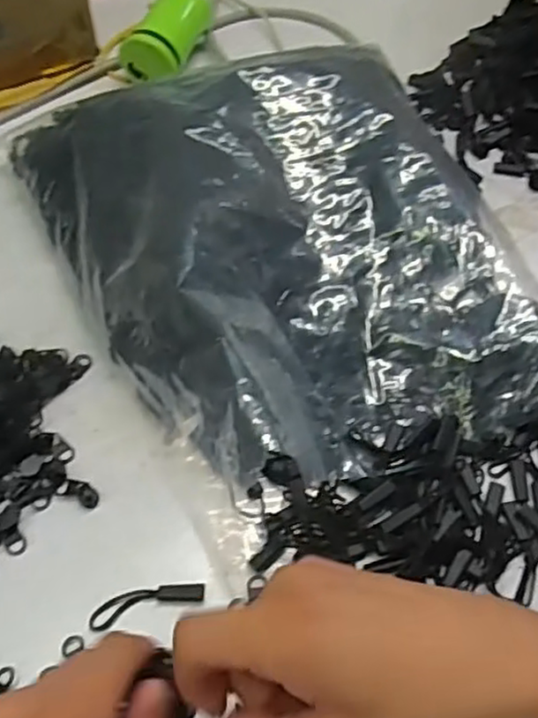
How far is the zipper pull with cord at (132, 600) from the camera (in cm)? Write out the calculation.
Edge pixels: (88, 619), (205, 585)
Actual size ≈ 6.2 cm
Apparent size = sqrt((205 - 88)^2 + (619 - 585)^2) = 122 px
Focal length ≈ 670 px
Depth = focal length * actual size / apparent size = 670 * 6.2 / 122 = 34.0 cm
